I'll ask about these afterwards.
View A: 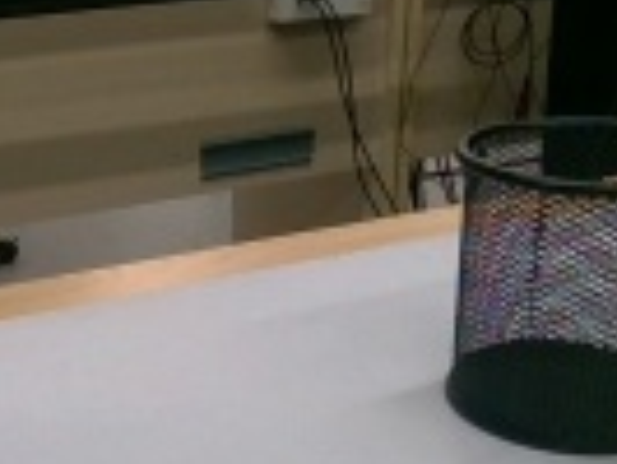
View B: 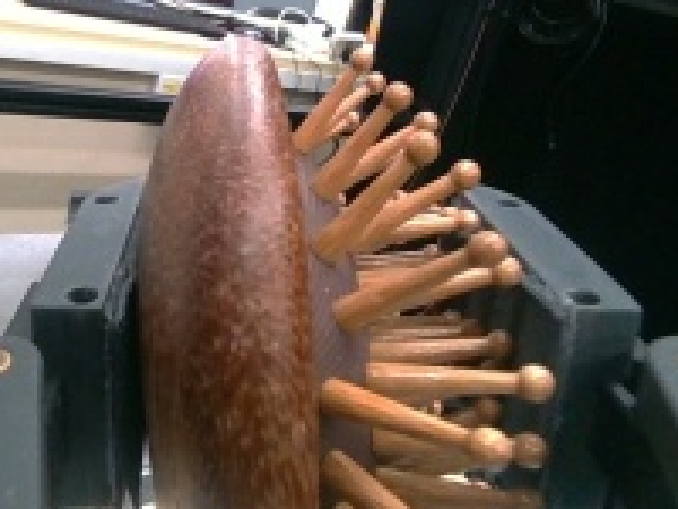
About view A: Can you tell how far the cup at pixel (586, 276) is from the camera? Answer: Roughly 353 mm.
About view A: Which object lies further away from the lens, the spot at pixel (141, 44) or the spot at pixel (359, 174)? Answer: My answer is the spot at pixel (359, 174).
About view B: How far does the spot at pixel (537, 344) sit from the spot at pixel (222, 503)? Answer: Roughly 41 mm in a straight line.
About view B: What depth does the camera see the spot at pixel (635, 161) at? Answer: It's 1342 mm away.
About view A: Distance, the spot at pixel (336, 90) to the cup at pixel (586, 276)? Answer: About 1424 mm, straight-line.
